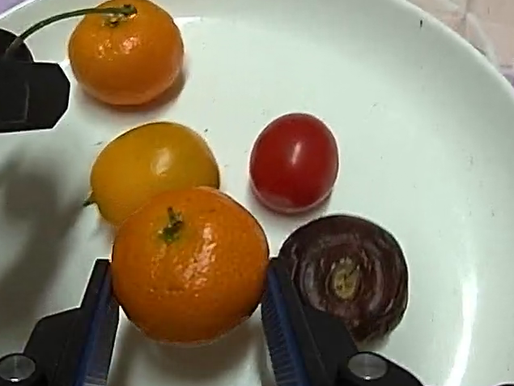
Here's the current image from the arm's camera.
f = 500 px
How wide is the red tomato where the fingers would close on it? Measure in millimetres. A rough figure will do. 28
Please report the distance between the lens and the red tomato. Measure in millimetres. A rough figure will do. 152
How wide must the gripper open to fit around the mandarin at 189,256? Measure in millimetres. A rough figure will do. 35
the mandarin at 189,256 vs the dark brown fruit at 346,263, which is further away dark brown fruit
